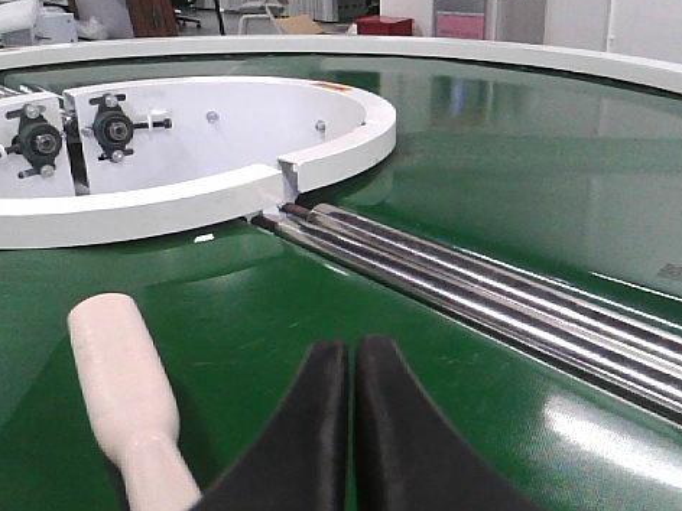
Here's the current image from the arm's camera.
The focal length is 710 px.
> Is the gap between the camera and the point at <109, 318> smaller than 28 centimetres? (Y/N)
N
> What distance separates the point at <678, 397> from the point at <22, 217>, in centimetres?
approximately 51.0 centimetres
> The point at <22, 217> and the point at <447, 182>: which is further from the camera?
the point at <447, 182>
> What distance is the point at <678, 397> from the camera at, in centimetres?
approximately 40.9 centimetres
> Could you figure out which of the point at <529, 204> and the point at <23, 51> is farther away?
the point at <23, 51>
